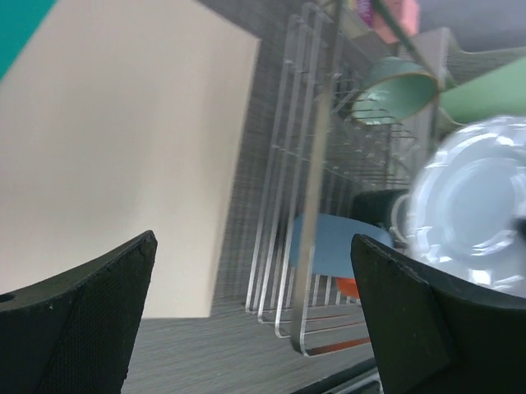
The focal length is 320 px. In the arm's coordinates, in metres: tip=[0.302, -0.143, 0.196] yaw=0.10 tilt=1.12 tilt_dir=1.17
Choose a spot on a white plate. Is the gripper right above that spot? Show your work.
White plate: pixel (468, 194)
Going straight down, the gripper lands at: (112, 224)
Offset right in the image: about 0.209 m
Offset up in the image: about 0.025 m
Image right, in the arm's axes = (cos(yaw), sin(yaw)) = (cos(0.10), sin(0.10)) = (0.995, 0.100)
Image up, in the arm's axes = (-sin(yaw), cos(yaw)) = (-0.100, 0.995)
Move = offset right * image right + offset up * image up = 0.209 * (0.995, 0.100) + 0.025 * (-0.100, 0.995) = (0.205, 0.046) m
Target = tip + move = (0.302, -0.143) + (0.205, 0.046) = (0.507, -0.097) m
Length of the move = sqrt(0.205^2 + 0.046^2) = 0.210 m
Lined up (within 0.02 m)? 0.210 >= 0.02, so no
